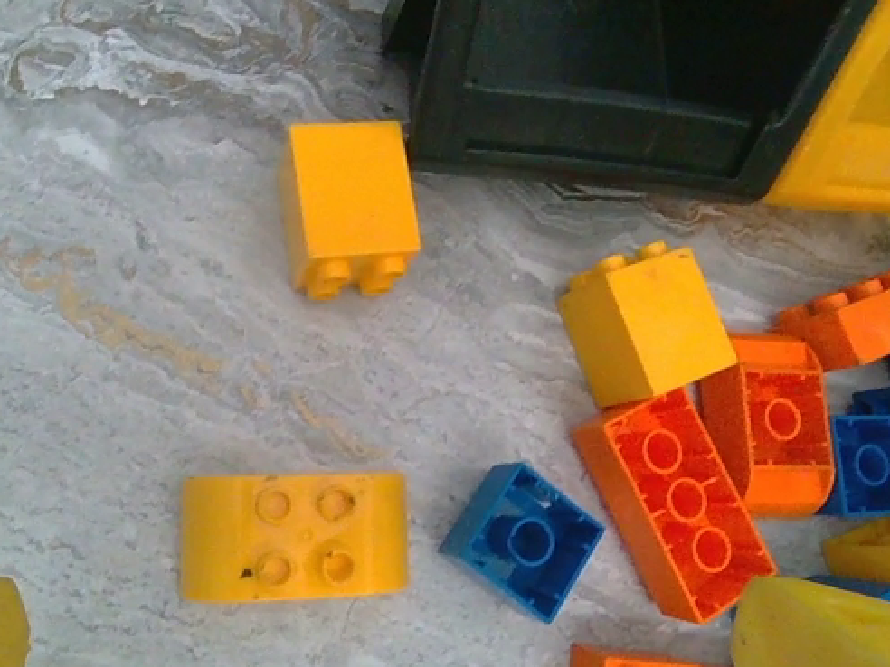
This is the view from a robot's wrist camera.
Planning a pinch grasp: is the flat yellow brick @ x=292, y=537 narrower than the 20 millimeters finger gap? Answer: No
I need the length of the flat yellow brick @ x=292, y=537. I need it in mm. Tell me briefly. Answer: around 61 millimeters
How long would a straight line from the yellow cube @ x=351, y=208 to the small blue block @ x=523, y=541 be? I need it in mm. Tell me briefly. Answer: Best guess: 105 millimeters.
